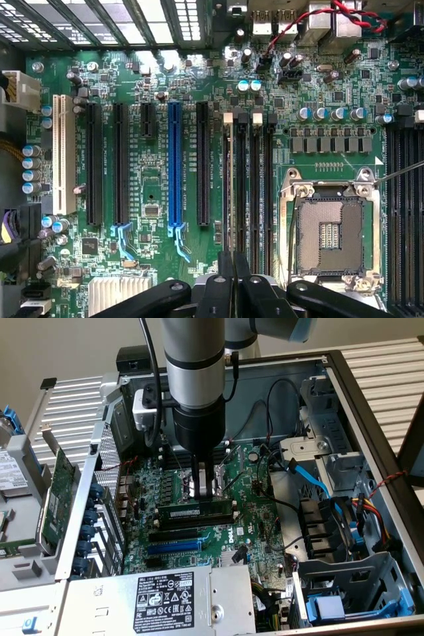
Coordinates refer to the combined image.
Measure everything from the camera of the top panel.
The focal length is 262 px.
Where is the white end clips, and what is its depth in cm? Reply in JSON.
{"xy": [229, 118], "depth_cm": 18.0}
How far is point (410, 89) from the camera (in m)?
0.197
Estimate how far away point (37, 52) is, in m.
0.198
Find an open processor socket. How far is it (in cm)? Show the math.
Pixel: (331, 232)
Edges: (279, 231), (379, 231)
Size in pixels = 379 - 279 = 100 px
Real size ~ 7.7 cm
Depth = focal length * real size / size in pixels = 262 * 7.7 / 100 = 20.2 cm
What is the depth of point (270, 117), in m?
0.181
